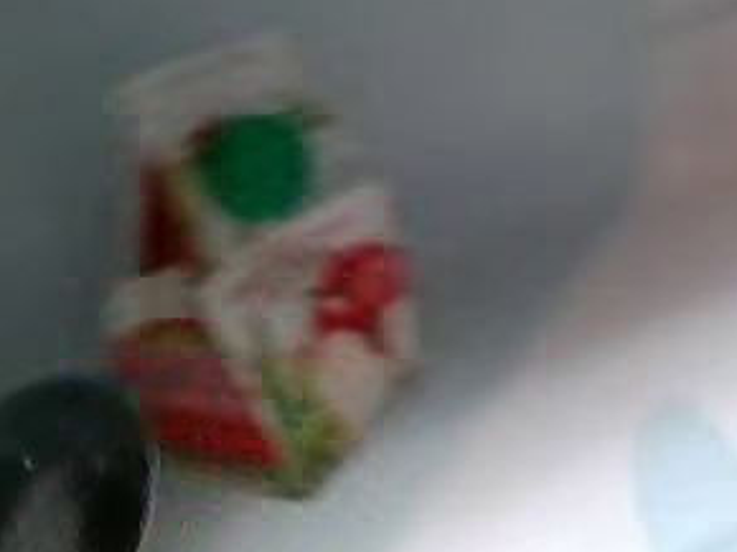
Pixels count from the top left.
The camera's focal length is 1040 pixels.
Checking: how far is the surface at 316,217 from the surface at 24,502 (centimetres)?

24.0 cm

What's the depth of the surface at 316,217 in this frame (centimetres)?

31.0 cm

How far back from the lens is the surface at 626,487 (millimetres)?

270 mm

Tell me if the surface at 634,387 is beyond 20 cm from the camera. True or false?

true

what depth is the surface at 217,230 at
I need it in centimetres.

29.0 cm

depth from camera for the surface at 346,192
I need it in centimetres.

31.6 cm

